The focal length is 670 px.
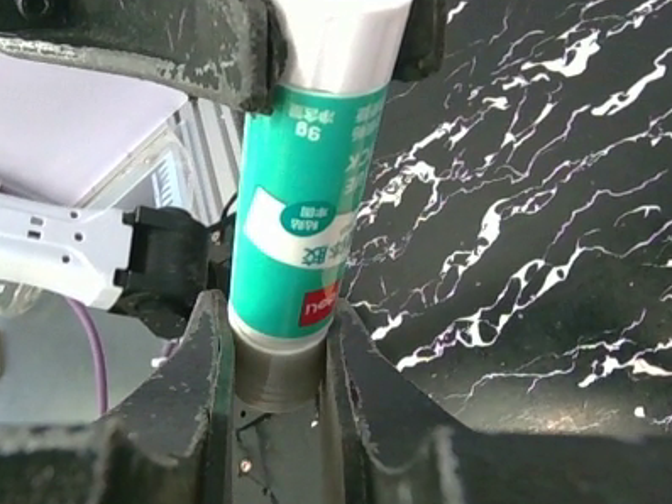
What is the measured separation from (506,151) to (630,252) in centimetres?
12.1

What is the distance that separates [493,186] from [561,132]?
60mm

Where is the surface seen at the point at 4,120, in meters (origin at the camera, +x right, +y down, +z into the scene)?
(-0.373, -0.147, 0.714)

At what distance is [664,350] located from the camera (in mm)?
392

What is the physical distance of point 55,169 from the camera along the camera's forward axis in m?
0.789

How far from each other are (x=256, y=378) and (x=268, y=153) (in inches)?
1.85

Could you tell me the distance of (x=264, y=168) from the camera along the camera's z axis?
9.2 cm

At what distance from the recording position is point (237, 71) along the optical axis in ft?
0.260

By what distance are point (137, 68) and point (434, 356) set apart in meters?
0.402

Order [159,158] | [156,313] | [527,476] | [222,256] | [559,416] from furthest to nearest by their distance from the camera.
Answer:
[159,158]
[222,256]
[156,313]
[559,416]
[527,476]

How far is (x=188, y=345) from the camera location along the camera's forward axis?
11.3cm

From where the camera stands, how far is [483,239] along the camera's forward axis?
1.590 ft

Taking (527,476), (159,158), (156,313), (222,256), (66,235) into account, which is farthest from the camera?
(159,158)

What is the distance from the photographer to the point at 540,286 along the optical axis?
44.8 cm

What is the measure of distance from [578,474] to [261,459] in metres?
0.521

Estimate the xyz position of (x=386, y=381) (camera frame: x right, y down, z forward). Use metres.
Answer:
(0.007, 0.019, 0.097)

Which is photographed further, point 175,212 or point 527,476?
point 175,212

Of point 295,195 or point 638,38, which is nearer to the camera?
point 295,195

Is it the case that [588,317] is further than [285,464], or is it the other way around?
[285,464]

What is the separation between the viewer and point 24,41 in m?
0.115

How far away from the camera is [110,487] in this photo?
1.55 inches

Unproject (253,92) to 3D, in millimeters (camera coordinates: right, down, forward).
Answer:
(-10, -19, 79)

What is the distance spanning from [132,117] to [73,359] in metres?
0.291
